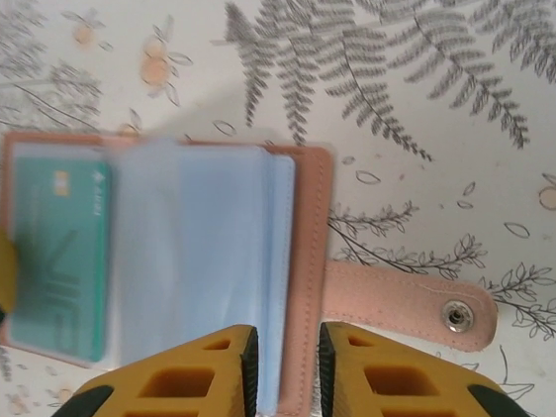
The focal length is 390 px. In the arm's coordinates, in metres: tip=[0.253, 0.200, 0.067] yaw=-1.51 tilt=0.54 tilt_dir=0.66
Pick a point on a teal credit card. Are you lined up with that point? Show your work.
Teal credit card: at (60, 194)
Where the gripper would land: (334, 291)
Gap right in the image ≈ -0.124 m
Gap up in the image ≈ 0.037 m
Image right, in the arm's axes = (cos(yaw), sin(yaw)) = (cos(-1.51), sin(-1.51)) = (0.061, -0.998)
Image up, in the arm's axes = (-sin(yaw), cos(yaw)) = (0.998, 0.061)
Move = gap right × image right + gap up × image up = -0.124 × (0.061, -0.998) + 0.037 × (0.998, 0.061) = (0.029, 0.126) m
Target = tip + move = (0.253, 0.200) + (0.029, 0.126) = (0.282, 0.326) m
Length of the move = √(0.029² + 0.126²) = 0.129 m
Lined up (within 0.02 m)? 0.129 ≥ 0.02, so no
